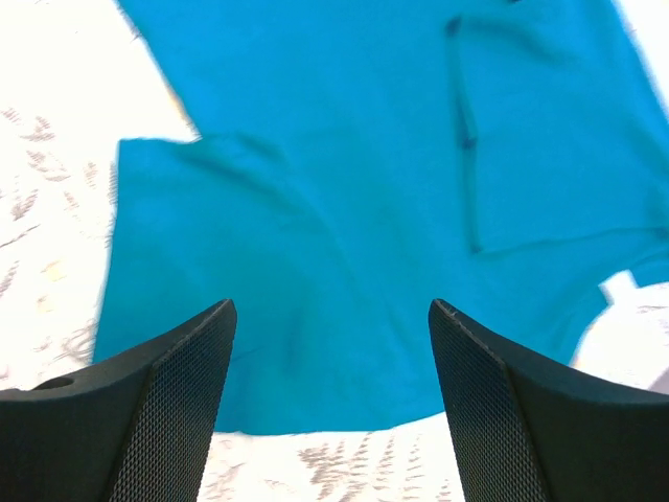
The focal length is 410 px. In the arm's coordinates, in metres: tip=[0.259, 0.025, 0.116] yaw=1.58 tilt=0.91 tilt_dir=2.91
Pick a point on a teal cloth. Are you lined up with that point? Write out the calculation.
Teal cloth: pixel (395, 156)
Spot straight below the gripper: (281, 287)
Error right in the picture ≈ 0.075 m
Error up in the picture ≈ 0.084 m
Picture right, in the arm's axes = (cos(yaw), sin(yaw)) = (cos(1.58), sin(1.58)) = (-0.009, 1.000)
Picture up, in the arm's axes = (-sin(yaw), cos(yaw)) = (-1.000, -0.009)
Move = error right × picture right + error up × picture up = 0.075 × (-0.009, 1.000) + 0.084 × (-1.000, -0.009) = (-0.085, 0.074) m
Target = tip + move = (0.259, 0.025) + (-0.085, 0.074) = (0.174, 0.099) m
Length of the move = √((-0.085)² + 0.074²) = 0.113 m
Lined up (within 0.02 m)? 0.113 ≥ 0.02, so no
